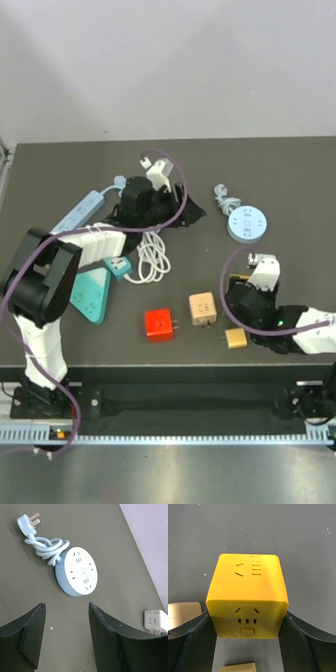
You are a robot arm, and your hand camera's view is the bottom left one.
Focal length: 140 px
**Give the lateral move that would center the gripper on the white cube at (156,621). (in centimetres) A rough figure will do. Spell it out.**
right twenty-nine centimetres

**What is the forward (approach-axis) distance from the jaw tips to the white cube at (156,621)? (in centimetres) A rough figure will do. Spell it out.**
twelve centimetres

